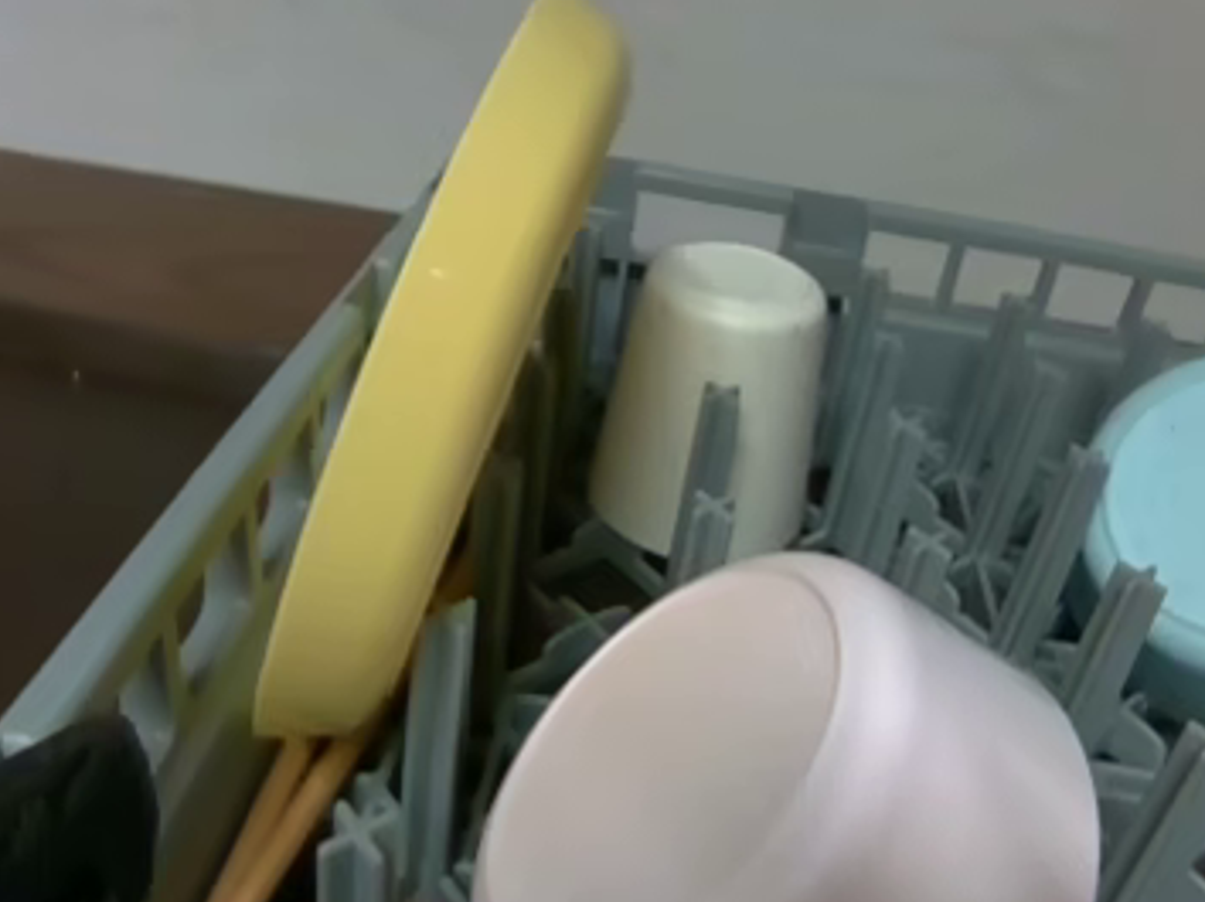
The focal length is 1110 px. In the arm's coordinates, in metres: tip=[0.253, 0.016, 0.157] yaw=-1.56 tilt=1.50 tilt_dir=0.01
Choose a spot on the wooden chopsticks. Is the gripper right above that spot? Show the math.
Wooden chopsticks: at (256, 839)
Going straight down, the gripper lands: below the picture
Error right in the picture ≈ -0.076 m
Error up in the picture ≈ 0.098 m
Picture right, in the arm's axes = (cos(yaw), sin(yaw)) = (cos(-1.56), sin(-1.56)) = (0.011, -1.000)
Picture up, in the arm's axes = (-sin(yaw), cos(yaw)) = (1.000, 0.011)
Move = error right · picture right + error up · picture up = -0.076 · (0.011, -1.000) + 0.098 · (1.000, 0.011) = (0.097, 0.077) m
Goal = tip + move = (0.253, 0.016) + (0.097, 0.077) = (0.350, 0.093) m
Length of the move = √(0.097² + 0.077²) = 0.124 m
Lined up (within 0.02 m)? 0.124 ≥ 0.02, so no
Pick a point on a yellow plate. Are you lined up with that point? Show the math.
Yellow plate: at (447, 338)
Going straight down, the gripper lands: below the picture
Error right in the picture ≈ -0.036 m
Error up in the picture ≈ 0.092 m
Picture right, in the arm's axes = (cos(yaw), sin(yaw)) = (cos(-1.56), sin(-1.56)) = (0.011, -1.000)
Picture up, in the arm's axes = (-sin(yaw), cos(yaw)) = (1.000, 0.011)
Move = error right · picture right + error up · picture up = -0.036 · (0.011, -1.000) + 0.092 · (1.000, 0.011) = (0.092, 0.037) m
Goal = tip + move = (0.253, 0.016) + (0.092, 0.037) = (0.345, 0.053) m
Length of the move = √(0.092² + 0.037²) = 0.099 m
Lined up (within 0.02 m)? 0.099 ≥ 0.02, so no
